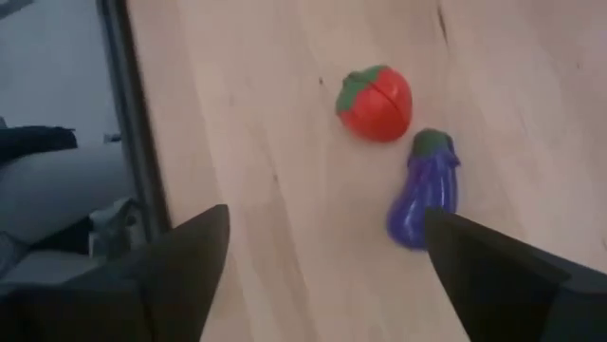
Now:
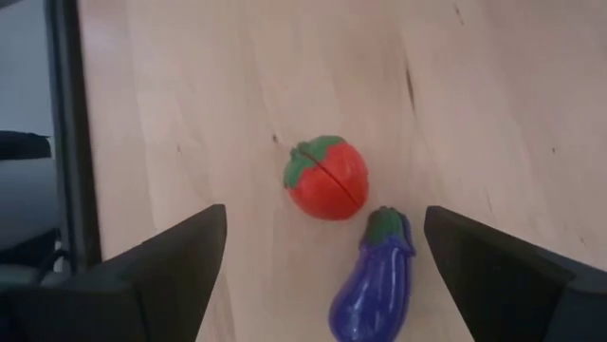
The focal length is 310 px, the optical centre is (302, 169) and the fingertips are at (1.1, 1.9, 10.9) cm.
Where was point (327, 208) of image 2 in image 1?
[378, 129]
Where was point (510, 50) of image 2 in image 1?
out of view
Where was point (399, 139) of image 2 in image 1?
[435, 71]
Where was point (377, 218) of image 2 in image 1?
[422, 136]
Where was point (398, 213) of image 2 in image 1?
[441, 131]
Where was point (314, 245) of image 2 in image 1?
[364, 168]
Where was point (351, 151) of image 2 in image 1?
[398, 75]
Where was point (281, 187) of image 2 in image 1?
[331, 120]
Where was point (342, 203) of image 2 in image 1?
[393, 122]
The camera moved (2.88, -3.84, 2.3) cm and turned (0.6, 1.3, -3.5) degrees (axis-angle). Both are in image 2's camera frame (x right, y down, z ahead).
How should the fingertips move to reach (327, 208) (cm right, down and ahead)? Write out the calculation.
Same point in image 1: (378, 129)
Lens distortion: small
Without the rotation = (378, 129) rotated by (-0.6, -1.3, 3.5) degrees = (373, 137)
Shift in y = 137 - 208 = -71 px
Pixels from centre = 137 - 169 = -32 px
Depth = (focal length * move down - pixels from centre * move ahead) / shift = (310 * (-3.84) - (-32) * 2.3) / (-71) = (-1190.4 - (-73.6)) / (-71) = -1116.8 / (-71) = 15.7 cm
Right of the camera = (x - centre x) * depth / focal length = (327 - 302) * 15.7 / 310 = 1.3 cm
Down from the camera = (y - centre y) * depth / focal length = (208 - 169) * 15.7 / 310 = 2.0 cm
From the fingertips = (right, down, depth) - fingertips = (1.3, 2.0, 15.7) - (1.1, 1.9, 10.9) = (0.2, 0.1, 4.8) cm
Is that point where the fingertips would close? no
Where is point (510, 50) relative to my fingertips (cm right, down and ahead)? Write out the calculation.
Same point in image 1: out of view, so can't triangulate
Depth by eye: about 16.9 cm
Right of the camera: about 11.5 cm
Down from the camera: about -6.6 cm
From the fingertips = (right, down, depth) - fingertips = (11.5, -6.6, 16.9) - (1.1, 1.9, 10.9) = (10.4, -8.5, 6.0) cm
Is that point where the fingertips would close? no
